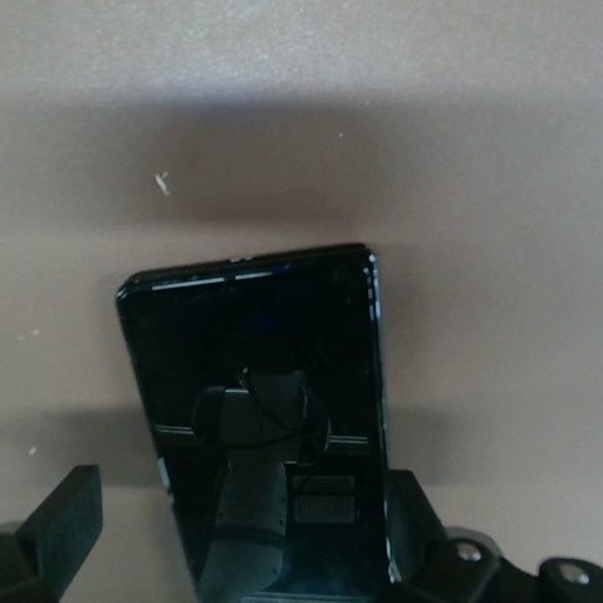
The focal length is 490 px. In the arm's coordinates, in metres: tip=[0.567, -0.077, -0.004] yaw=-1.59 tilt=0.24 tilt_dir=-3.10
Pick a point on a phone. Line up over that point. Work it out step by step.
Phone: at (259, 416)
Where the gripper would land: (248, 480)
Error right in the image ~ 0.004 m
Error up in the image ~ 0.032 m
Image right, in the arm's axes = (cos(yaw), sin(yaw)) = (cos(-1.59), sin(-1.59)) = (-0.019, -1.000)
Image up, in the arm's axes = (-sin(yaw), cos(yaw)) = (1.000, -0.019)
Move = error right * image right + error up * image up = 0.004 * (-0.019, -1.000) + 0.032 * (1.000, -0.019) = (0.032, -0.005) m
Goal = tip + move = (0.567, -0.077) + (0.032, -0.005) = (0.599, -0.082) m
Distance to move = sqrt(0.032**2 + (-0.005)**2) = 0.032 m
Lined up already (within 0.02 m)? 0.032 >= 0.02, so no
